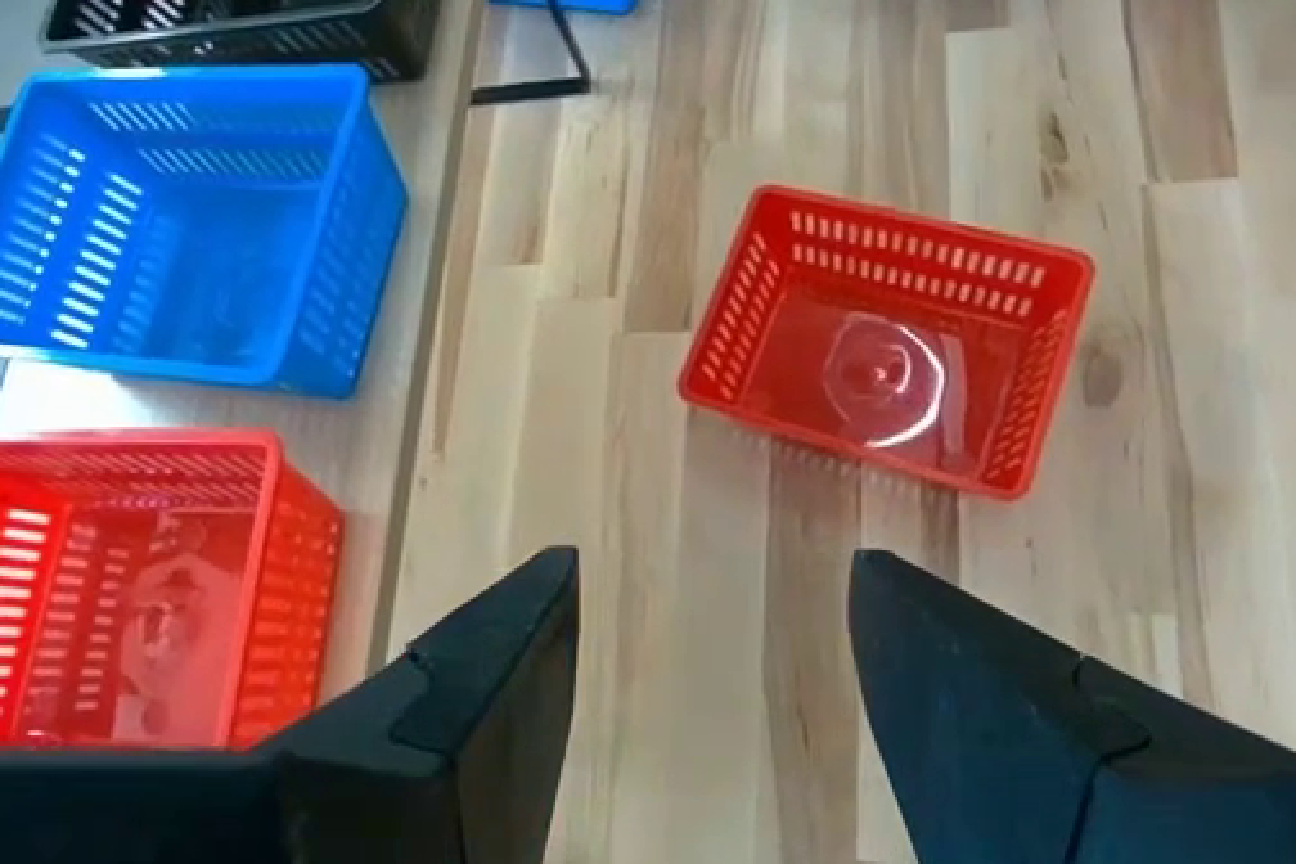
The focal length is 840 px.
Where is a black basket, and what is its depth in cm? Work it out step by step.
Location: (335, 16)
Edges: (45, 27), (433, 27)
Apparent size = 433 - 45 = 388 px
Real size ~ 15.9 cm
Distance from the camera = focal length * real size / apparent size = 840 * 15.9 / 388 = 34.4 cm
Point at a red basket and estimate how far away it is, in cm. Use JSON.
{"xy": [885, 338], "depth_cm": 42.5}
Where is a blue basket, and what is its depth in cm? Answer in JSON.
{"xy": [176, 245], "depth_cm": 35.6}
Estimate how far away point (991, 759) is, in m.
0.07
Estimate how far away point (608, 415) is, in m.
0.45
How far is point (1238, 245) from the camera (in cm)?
39.6
